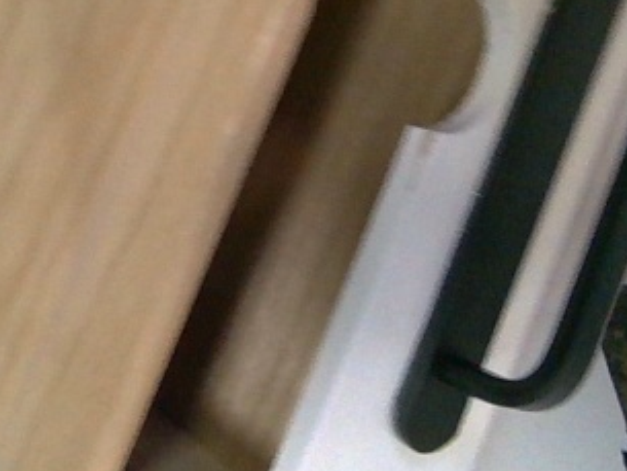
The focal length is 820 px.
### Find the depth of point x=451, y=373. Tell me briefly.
The range from the camera to point x=451, y=373 is 22.3 centimetres.

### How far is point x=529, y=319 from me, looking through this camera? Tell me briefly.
The estimated depth of point x=529, y=319 from the camera is 23.3 centimetres.

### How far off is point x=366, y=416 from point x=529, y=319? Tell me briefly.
The straight-line distance between point x=529, y=319 and point x=366, y=416 is 5.1 centimetres.

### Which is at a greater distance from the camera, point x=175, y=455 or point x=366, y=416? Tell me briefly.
Of point x=175, y=455 and point x=366, y=416, the more distant from the viewpoint is point x=175, y=455.

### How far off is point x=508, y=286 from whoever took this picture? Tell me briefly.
In this image, the depth of point x=508, y=286 is roughly 22.7 centimetres.

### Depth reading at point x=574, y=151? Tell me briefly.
Point x=574, y=151 sits 22.7 centimetres from the camera.

